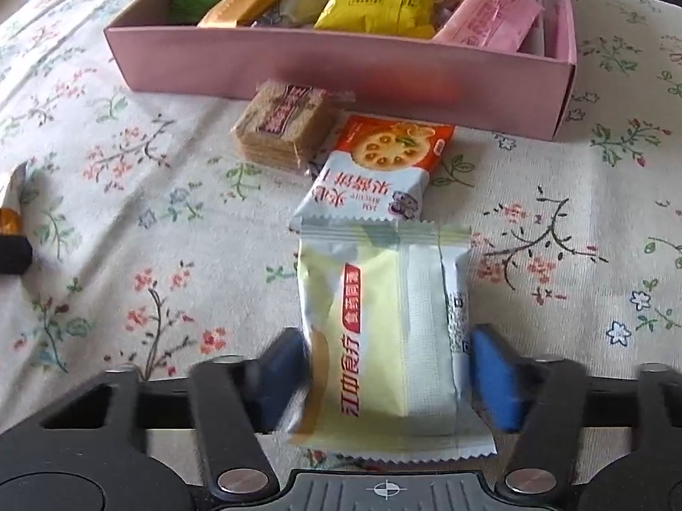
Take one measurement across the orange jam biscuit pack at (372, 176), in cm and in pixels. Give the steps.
Physical size ≈ 4.5 cm
Endpoints: (327, 158), (422, 197)
Size in the image = √((422 − 327)² + (197 − 158)²) = 103 px
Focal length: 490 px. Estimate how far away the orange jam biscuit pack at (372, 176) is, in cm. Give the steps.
Depth = focal length × physical size / size in the image = 490 × 4.5 / 103 = 21.4 cm
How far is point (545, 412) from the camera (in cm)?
7.3
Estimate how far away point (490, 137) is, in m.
0.23
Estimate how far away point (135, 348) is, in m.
0.17
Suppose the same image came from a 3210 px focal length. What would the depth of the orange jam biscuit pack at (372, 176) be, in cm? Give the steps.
Depth = focal length × physical size / size in the image = 3210 × 4.5 / 103 = 140.2 cm
